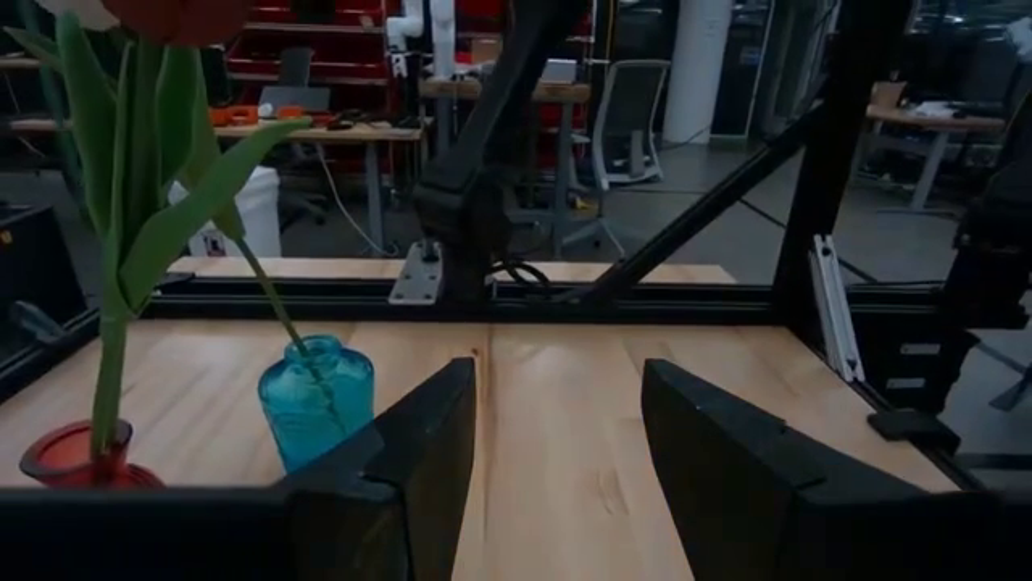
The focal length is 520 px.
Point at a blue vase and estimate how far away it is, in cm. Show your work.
Pixel: (316, 410)
Opposite edges: (268, 419), (371, 368)
Apparent size = √((371 − 268)² + (419 − 368)²) = 115 px
Real size ≈ 6.7 cm
Distance = focal length × real size / apparent size = 520 × 6.7 / 115 = 30.3 cm
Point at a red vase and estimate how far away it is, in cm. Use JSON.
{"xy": [58, 462], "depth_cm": 21.2}
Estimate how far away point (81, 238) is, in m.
2.711
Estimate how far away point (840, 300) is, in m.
0.514
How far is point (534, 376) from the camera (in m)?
0.470
